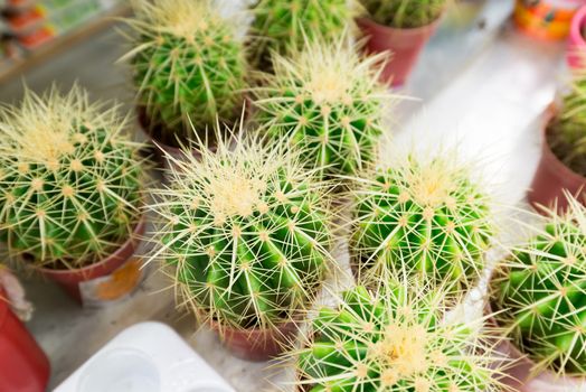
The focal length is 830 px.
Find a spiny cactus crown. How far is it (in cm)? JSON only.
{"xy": [245, 234], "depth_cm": 43.2}
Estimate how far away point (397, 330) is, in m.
0.395
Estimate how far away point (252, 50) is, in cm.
60.2
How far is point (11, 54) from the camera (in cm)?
63.8
